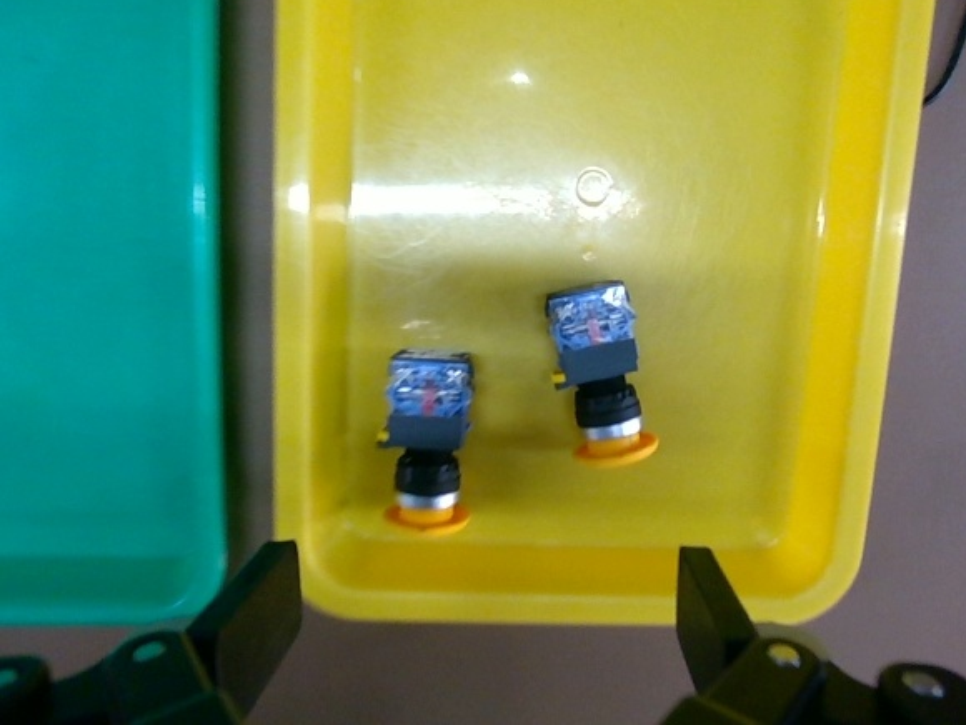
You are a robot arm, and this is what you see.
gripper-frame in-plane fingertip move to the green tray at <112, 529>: 18.9 cm left, 5.1 cm down
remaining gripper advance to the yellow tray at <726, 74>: 14.4 cm
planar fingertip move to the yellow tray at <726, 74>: 9.8 cm right, 15.8 cm up
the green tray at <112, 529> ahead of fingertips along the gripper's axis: 13.5 cm
